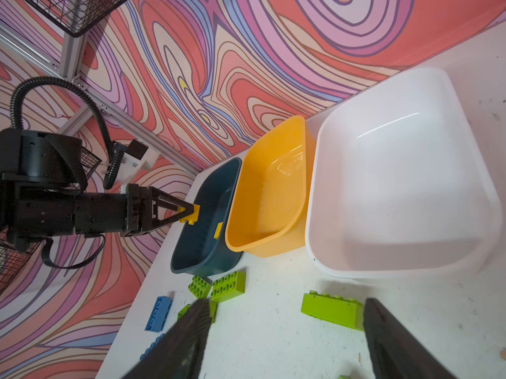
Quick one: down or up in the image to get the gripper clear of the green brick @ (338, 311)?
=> up
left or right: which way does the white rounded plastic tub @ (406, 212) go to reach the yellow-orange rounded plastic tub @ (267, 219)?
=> left
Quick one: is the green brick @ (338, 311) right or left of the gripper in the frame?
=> right
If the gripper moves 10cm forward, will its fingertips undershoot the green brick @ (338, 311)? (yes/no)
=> no
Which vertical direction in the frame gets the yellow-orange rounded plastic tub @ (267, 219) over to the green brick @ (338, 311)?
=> down
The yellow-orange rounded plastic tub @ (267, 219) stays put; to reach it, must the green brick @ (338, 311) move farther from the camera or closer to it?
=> farther
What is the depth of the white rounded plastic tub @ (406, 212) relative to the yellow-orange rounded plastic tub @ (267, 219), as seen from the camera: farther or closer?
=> closer
